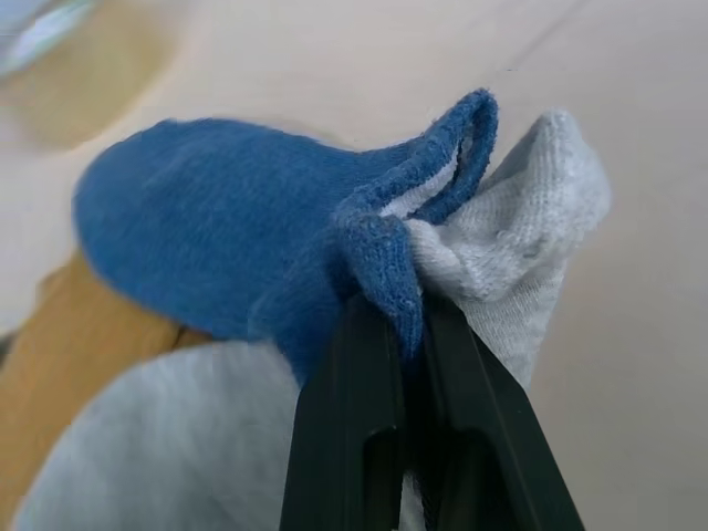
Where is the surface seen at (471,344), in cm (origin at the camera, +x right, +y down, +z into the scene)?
(1.8, 1.2, 6.8)

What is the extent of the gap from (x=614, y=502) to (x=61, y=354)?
0.558 ft

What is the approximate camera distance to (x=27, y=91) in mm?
248

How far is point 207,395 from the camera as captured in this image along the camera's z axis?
111 millimetres

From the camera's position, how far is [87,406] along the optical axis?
128 millimetres

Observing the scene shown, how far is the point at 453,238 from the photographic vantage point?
88 mm

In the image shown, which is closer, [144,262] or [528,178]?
[528,178]

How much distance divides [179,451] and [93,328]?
71 mm

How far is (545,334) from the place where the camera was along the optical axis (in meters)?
0.091

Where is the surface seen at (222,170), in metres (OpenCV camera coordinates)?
(-0.043, -0.032, 0.141)

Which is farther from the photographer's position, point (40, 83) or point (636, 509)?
point (40, 83)

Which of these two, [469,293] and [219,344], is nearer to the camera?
[469,293]

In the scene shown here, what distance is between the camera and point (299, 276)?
9.7 cm

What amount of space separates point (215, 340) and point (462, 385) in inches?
3.26

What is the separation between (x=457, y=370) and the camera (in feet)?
0.210

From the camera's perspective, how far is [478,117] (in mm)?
99

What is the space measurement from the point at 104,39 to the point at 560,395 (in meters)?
0.288

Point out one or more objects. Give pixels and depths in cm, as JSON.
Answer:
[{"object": "blue sock", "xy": [221, 239], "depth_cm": 13.4}, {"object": "light grey sock", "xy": [520, 254], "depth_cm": 7.9}]
